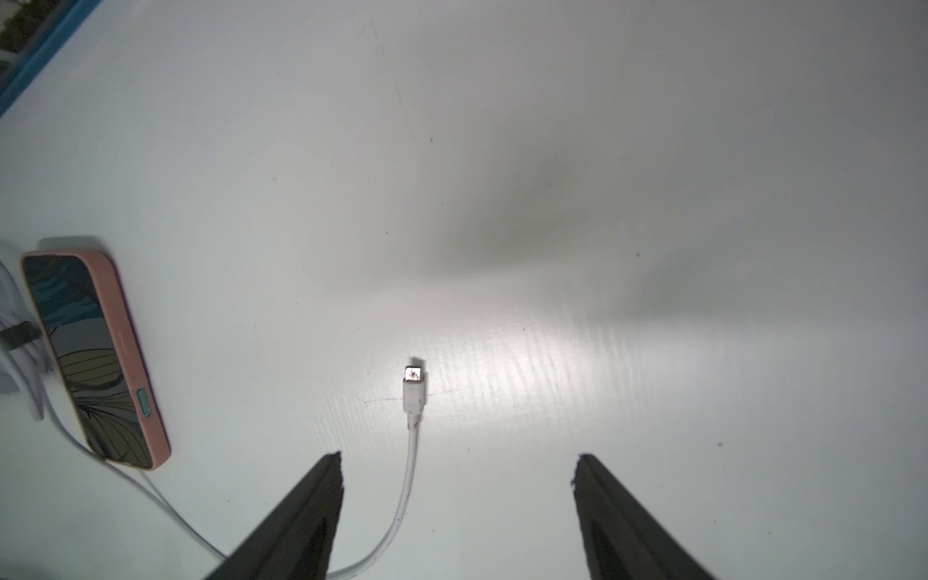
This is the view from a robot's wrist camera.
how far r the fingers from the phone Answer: approximately 10.6 inches
